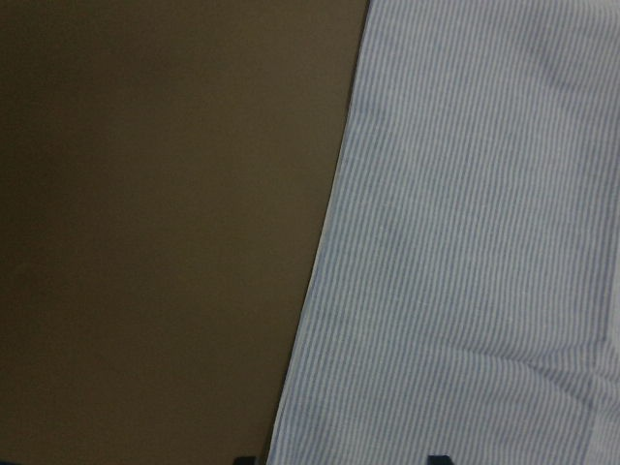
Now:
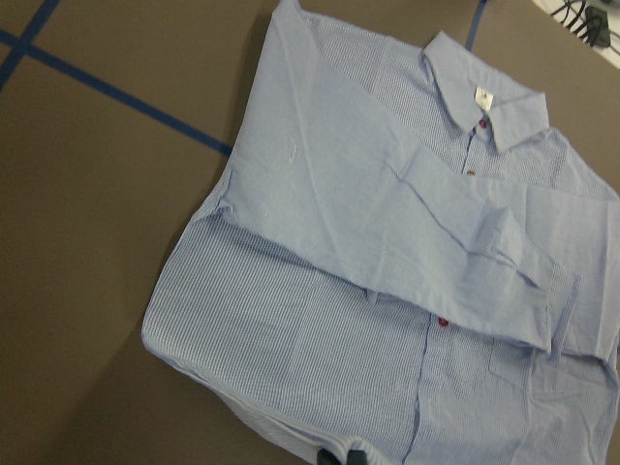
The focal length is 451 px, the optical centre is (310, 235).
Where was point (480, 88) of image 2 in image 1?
out of view
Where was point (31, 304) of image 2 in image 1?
out of view
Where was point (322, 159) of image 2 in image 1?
out of view
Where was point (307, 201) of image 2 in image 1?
out of view
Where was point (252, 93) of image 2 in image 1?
out of view
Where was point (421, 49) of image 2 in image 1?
out of view
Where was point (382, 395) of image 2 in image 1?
out of view
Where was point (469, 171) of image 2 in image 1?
out of view
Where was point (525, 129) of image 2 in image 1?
out of view
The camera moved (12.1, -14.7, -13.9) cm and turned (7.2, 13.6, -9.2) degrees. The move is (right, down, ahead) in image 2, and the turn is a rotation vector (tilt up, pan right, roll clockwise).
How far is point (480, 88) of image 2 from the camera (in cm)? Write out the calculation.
Same point in image 1: out of view, so can't triangulate
Estimated depth: about 54.8 cm
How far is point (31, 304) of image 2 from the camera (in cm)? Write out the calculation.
Same point in image 1: out of view, so can't triangulate
Estimated depth: about 33.7 cm
